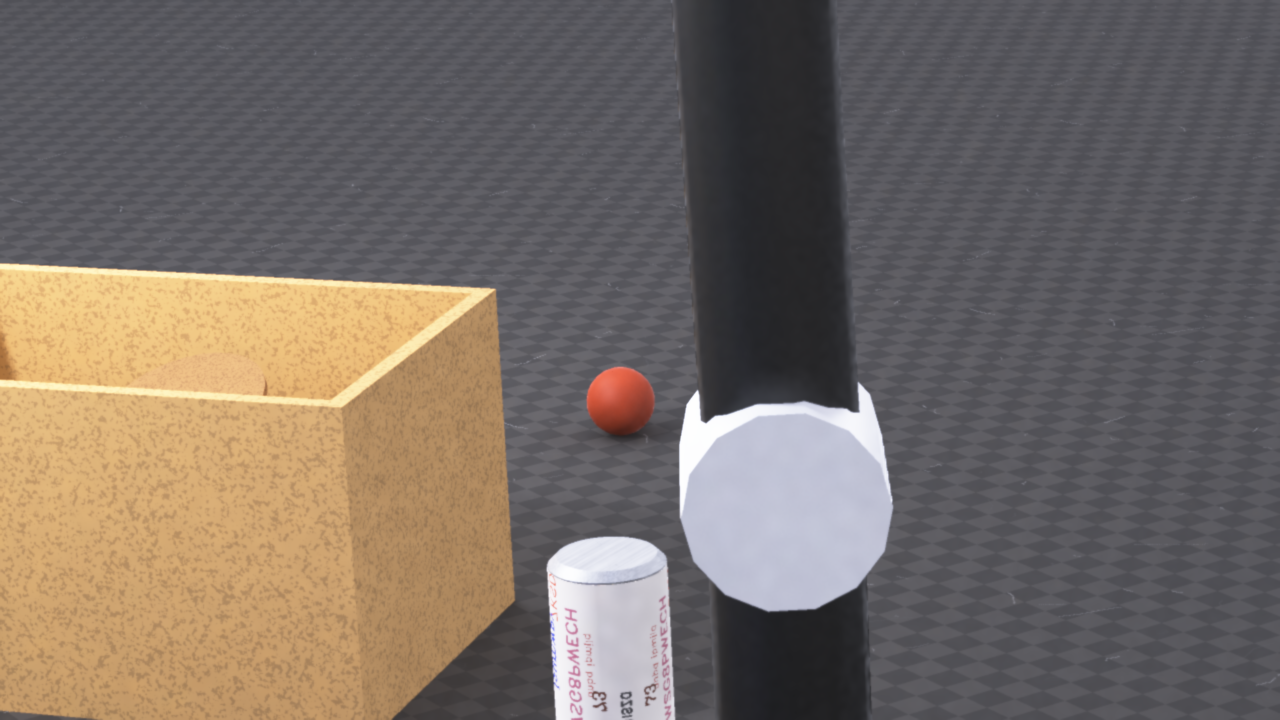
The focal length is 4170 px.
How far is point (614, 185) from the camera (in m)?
2.993
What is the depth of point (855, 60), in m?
3.333
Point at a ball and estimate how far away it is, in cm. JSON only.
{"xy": [620, 401], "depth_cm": 241.7}
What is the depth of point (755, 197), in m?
1.673
